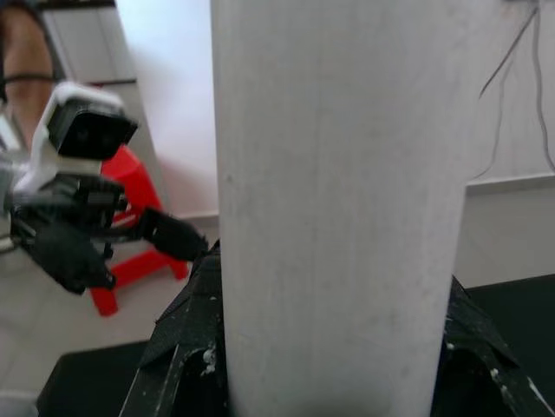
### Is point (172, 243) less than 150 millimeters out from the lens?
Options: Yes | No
No

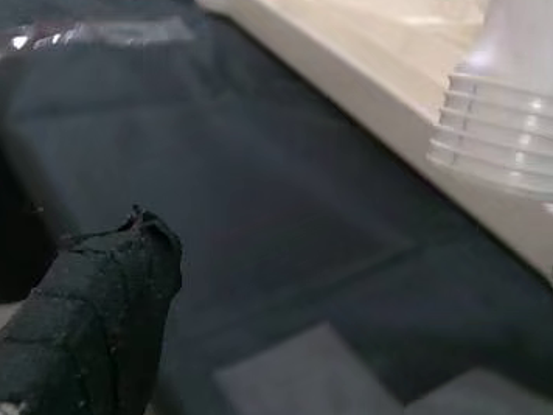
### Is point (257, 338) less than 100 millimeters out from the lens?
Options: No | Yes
No

